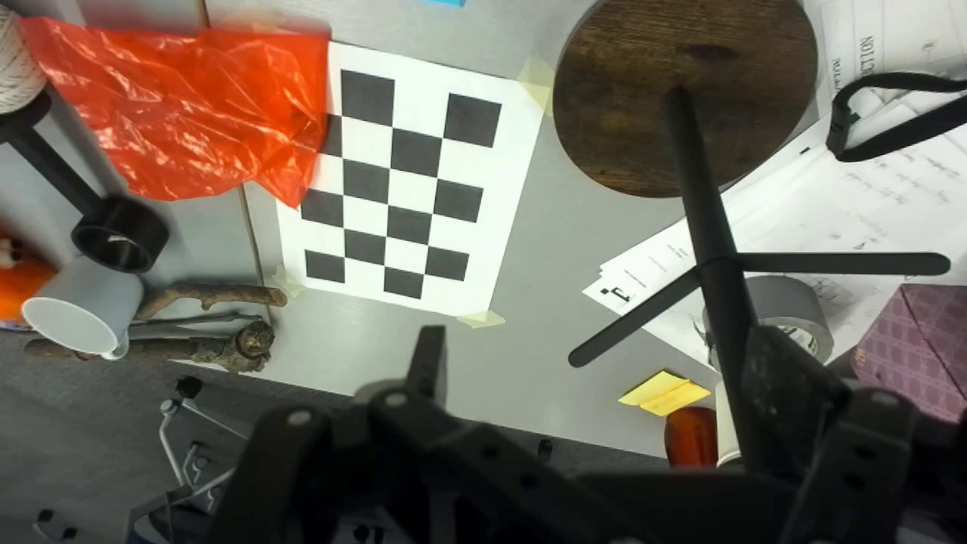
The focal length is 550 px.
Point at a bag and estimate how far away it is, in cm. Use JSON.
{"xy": [199, 106], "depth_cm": 41.7}
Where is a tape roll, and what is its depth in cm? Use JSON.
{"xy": [787, 307], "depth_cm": 47.4}
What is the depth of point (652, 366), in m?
0.618
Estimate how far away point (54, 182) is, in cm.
46.9
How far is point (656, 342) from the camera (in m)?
0.588
